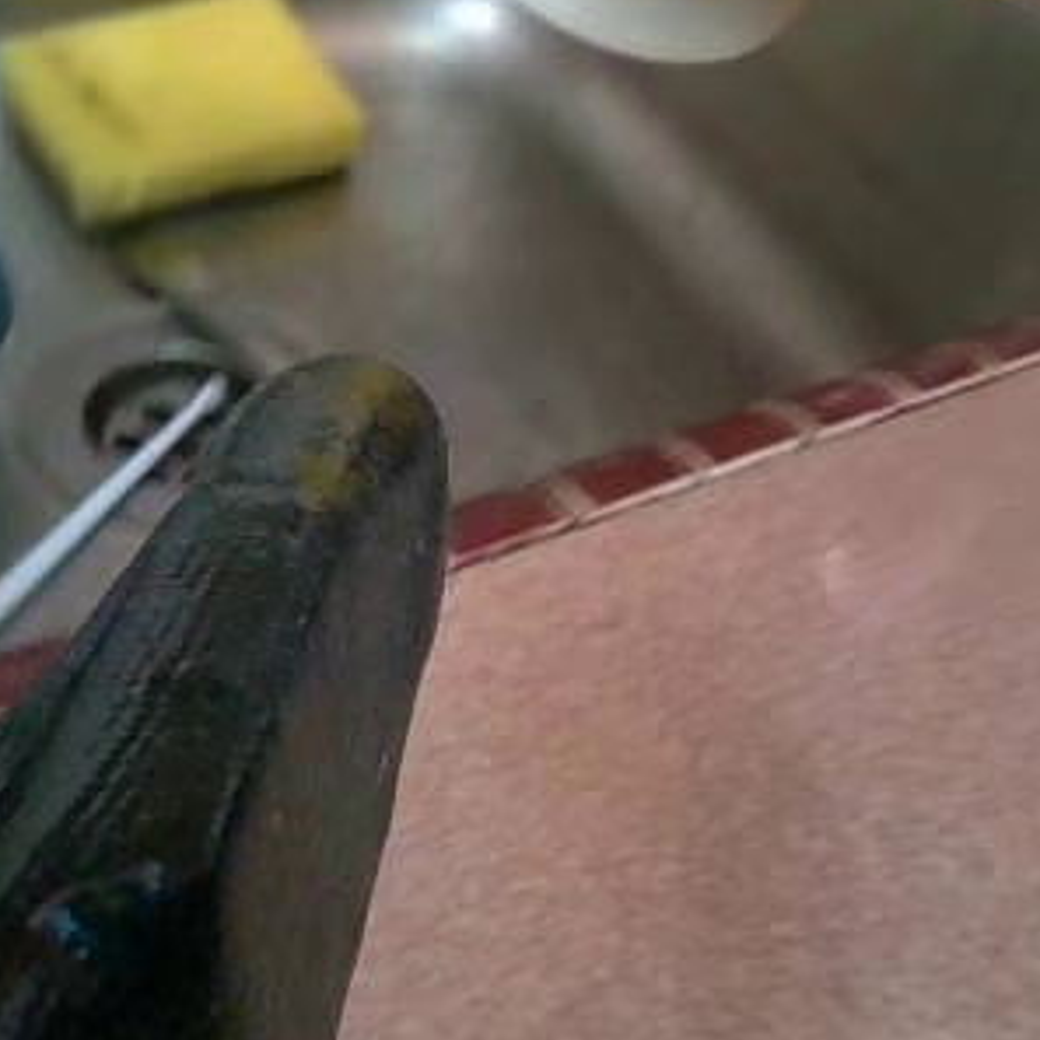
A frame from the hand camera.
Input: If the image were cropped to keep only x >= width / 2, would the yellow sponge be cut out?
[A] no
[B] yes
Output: [B]
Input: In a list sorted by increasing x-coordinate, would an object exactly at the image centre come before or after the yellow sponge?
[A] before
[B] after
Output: [B]
